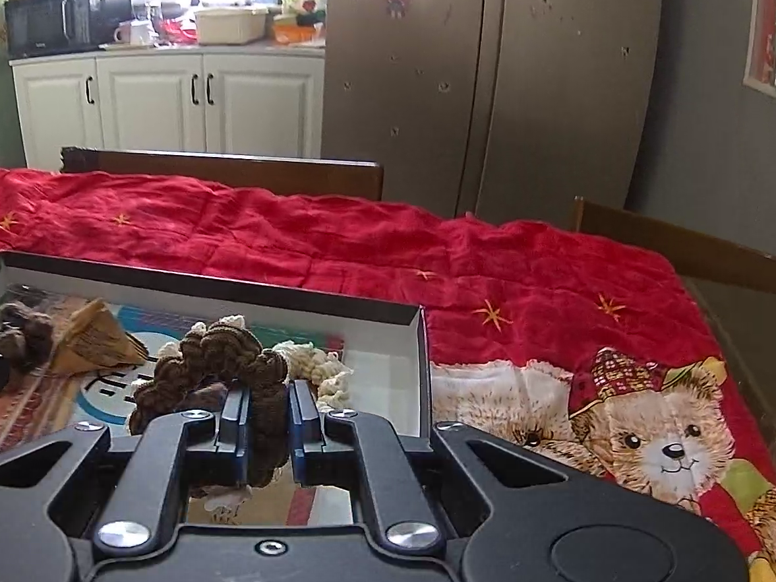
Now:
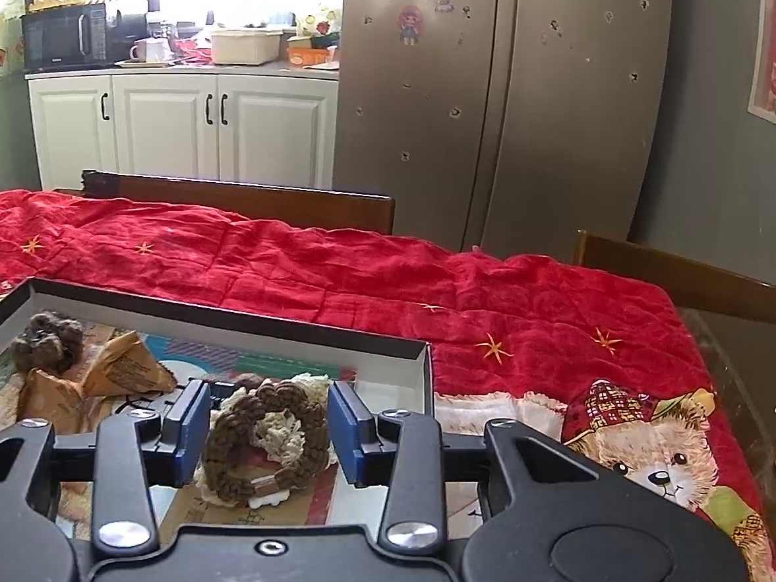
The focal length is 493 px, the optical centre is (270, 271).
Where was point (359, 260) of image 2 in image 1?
[347, 226]
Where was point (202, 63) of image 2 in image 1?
[187, 44]
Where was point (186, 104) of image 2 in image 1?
[171, 85]
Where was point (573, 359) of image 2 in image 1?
[575, 326]
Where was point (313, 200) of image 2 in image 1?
[298, 170]
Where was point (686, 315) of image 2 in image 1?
[688, 283]
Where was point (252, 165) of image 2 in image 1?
[239, 144]
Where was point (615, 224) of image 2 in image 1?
[611, 191]
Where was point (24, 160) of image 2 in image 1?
[10, 145]
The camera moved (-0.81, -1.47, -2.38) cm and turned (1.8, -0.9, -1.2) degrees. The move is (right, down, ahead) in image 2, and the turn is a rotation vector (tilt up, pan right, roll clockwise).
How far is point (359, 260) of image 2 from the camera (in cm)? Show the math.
Same point in image 1: (347, 226)
Lens distortion: small
With the camera's turn undone = (347, 226) rotated by (-1.8, 0.9, 1.2) degrees = (356, 243)
Disparity in y = 243 - 260 = -17 px
Pixels from centre = 243 - 271 = -28 px
Depth = (focal length * move down - pixels from centre * move ahead) / disparity = (493 * (-1.47) - (-28) * (-2.38)) / (-17) = (-724.71 - 66.64) / (-17) = -791.35 / (-17) = 46.6 cm
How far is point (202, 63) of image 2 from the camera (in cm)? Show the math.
Same point in image 1: (187, 44)
Lens distortion: too large to triangulate
Depth by eye ~ 170.8 cm
